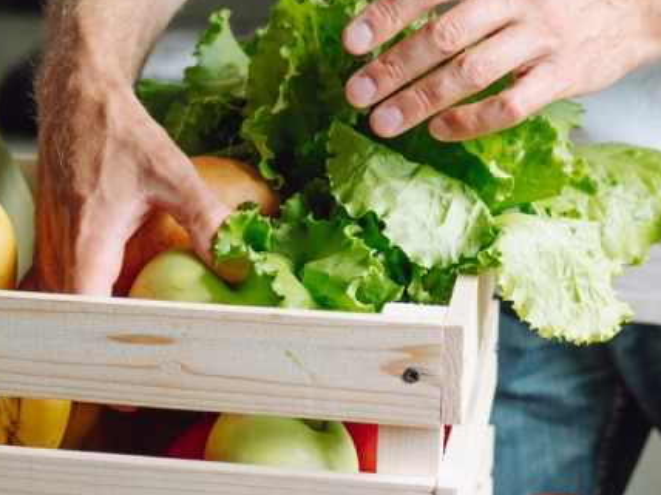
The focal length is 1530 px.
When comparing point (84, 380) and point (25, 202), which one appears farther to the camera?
point (25, 202)

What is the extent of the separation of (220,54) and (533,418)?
493 mm

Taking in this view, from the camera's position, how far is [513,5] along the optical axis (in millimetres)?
922

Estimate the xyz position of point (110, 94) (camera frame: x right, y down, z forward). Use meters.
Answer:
(-0.15, -0.10, 1.03)

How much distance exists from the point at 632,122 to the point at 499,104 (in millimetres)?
396

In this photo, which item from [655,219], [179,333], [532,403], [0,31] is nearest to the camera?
[179,333]

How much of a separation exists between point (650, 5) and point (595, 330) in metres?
0.24

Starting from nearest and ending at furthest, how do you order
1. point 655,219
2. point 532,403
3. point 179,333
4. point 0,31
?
point 179,333 < point 655,219 < point 532,403 < point 0,31

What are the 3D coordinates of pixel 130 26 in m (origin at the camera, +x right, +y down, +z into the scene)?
(-0.15, -0.17, 1.17)

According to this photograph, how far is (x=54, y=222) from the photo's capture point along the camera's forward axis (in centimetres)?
102

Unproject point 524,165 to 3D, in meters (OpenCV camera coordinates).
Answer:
(0.12, -0.05, 0.96)

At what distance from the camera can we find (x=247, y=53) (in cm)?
111

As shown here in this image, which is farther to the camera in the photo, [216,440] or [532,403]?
[532,403]

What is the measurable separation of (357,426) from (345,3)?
28 cm

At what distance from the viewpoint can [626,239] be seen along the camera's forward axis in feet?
3.30

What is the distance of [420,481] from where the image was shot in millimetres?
851

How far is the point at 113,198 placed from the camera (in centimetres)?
96

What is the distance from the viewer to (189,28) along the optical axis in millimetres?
3358

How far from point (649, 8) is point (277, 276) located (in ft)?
1.08

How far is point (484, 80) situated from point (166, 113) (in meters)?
0.33

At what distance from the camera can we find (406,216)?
2.95 ft

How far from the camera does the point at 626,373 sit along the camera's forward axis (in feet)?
4.57
